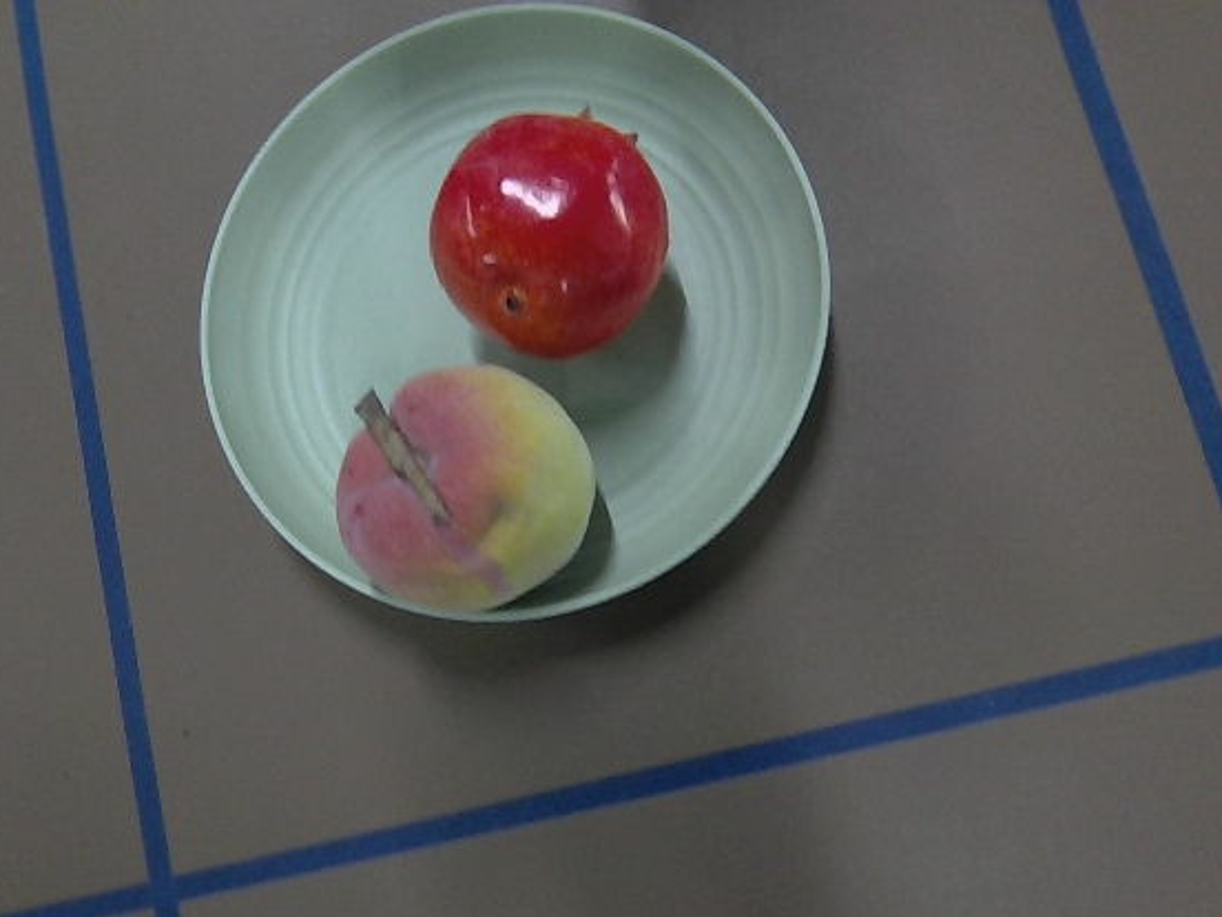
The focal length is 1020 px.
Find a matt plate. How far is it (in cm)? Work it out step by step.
Position in the image: (328, 308)
Edge pixels: (202, 313), (826, 313)
Size in pixels = 826 - 202 = 624 px
Actual size ≈ 22.6 cm
Distance from the camera = focal length · actual size / size in pixels = 1020 · 22.6 / 624 = 36.9 cm
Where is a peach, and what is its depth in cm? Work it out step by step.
Position in the image: (461, 521)
Edge pixels: (337, 488), (594, 488)
Size in pixels = 594 - 337 = 257 px
Actual size ≈ 7.9 cm
Distance from the camera = focal length · actual size / size in pixels = 1020 · 7.9 / 257 = 31.4 cm
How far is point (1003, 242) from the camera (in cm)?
35.9
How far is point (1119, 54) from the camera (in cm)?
36.0
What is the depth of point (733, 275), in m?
0.364
